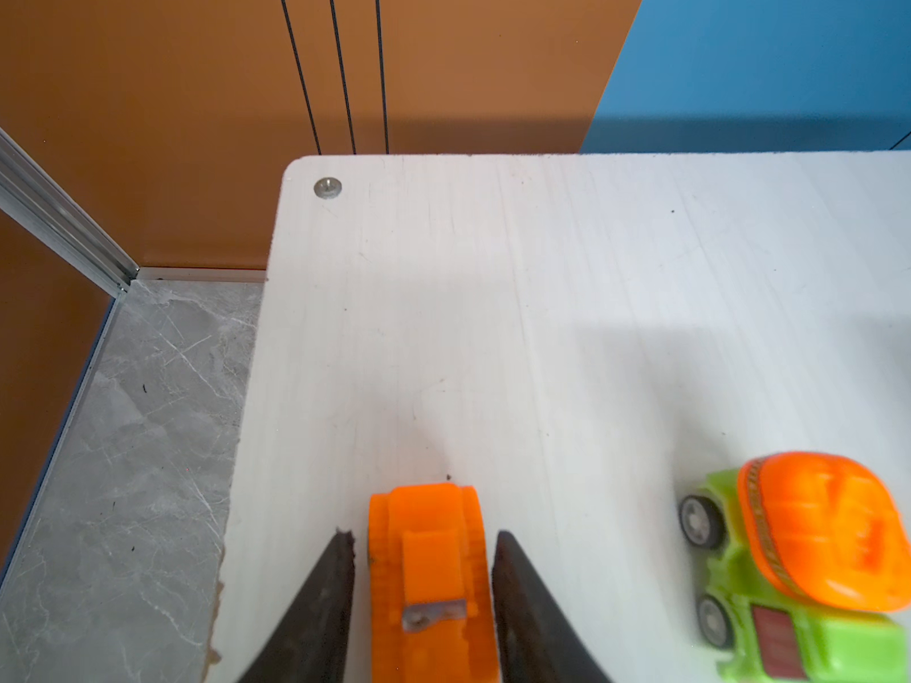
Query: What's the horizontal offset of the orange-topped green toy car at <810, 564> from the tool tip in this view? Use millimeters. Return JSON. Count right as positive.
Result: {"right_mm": 82}
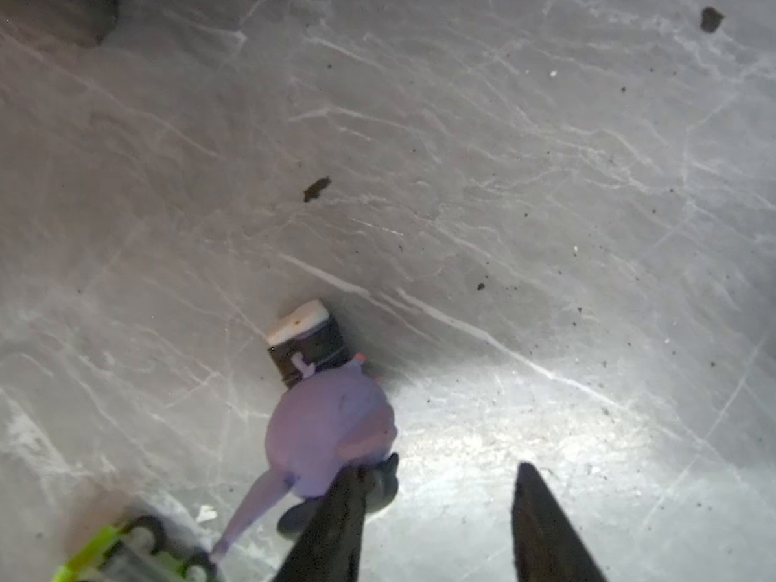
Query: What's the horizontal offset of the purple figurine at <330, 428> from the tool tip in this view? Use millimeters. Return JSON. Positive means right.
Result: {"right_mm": -27}
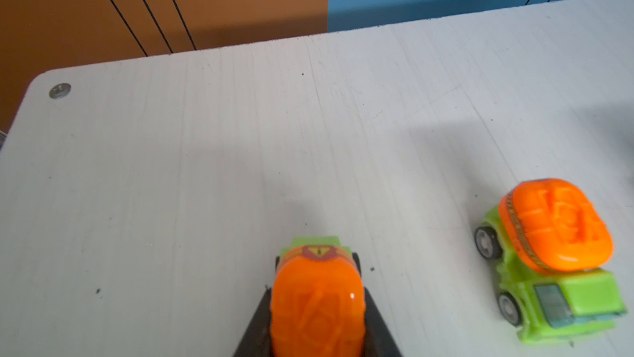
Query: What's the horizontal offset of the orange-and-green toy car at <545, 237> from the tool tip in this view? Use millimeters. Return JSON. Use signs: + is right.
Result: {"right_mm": 77}
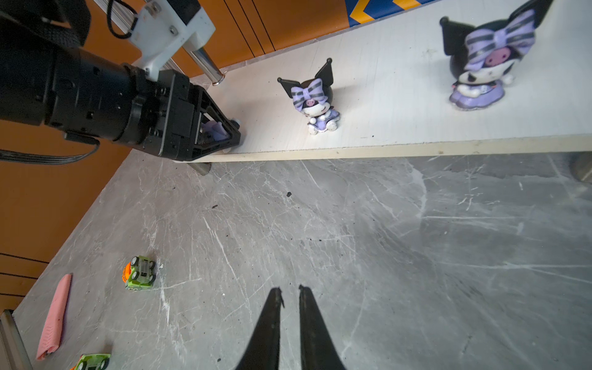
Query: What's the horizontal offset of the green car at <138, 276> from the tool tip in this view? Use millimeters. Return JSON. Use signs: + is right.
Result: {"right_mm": -212}
